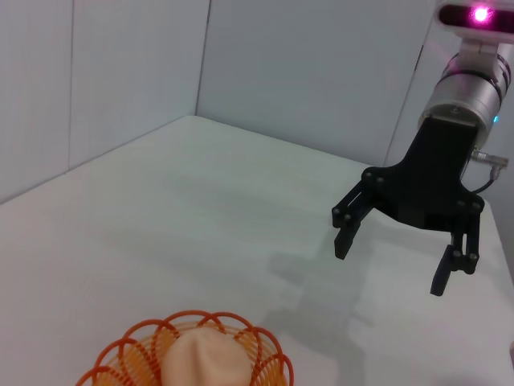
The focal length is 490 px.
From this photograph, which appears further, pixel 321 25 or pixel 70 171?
pixel 321 25

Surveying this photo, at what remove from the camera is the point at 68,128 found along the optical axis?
2.026 ft

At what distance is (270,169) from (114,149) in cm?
24.5

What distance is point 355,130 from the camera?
884mm

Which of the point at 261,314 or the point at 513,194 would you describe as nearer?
the point at 261,314

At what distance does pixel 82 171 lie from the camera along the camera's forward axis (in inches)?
26.04

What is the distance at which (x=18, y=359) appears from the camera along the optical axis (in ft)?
1.21

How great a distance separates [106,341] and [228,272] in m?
0.15

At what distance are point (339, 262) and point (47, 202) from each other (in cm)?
35.0

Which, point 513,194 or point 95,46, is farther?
point 513,194

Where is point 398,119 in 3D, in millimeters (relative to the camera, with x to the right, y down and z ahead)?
(255, -132, 859)

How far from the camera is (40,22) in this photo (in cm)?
51.4

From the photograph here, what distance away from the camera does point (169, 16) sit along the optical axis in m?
0.76

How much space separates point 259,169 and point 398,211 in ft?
1.33

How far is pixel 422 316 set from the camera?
517 millimetres

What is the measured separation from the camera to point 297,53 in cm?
86.0

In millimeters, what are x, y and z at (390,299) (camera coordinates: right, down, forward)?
(150, 113, 533)
